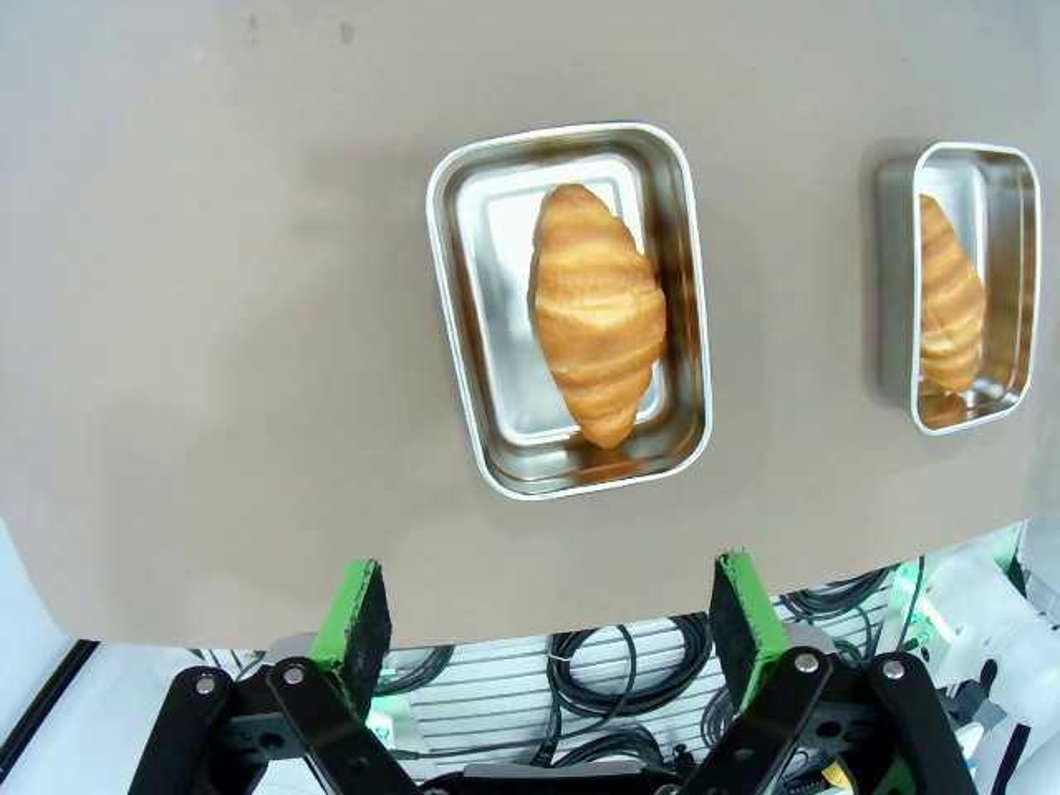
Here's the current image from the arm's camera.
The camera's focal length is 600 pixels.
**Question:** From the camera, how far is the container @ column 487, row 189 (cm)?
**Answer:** Roughly 31.4 centimetres

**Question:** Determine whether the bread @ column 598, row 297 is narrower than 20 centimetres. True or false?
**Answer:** True

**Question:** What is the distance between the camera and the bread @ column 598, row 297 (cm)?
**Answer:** Roughly 29.1 centimetres

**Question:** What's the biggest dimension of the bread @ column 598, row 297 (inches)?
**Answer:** Roughly 5.3 inches

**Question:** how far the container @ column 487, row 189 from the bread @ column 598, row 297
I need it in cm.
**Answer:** Roughly 8.9 centimetres

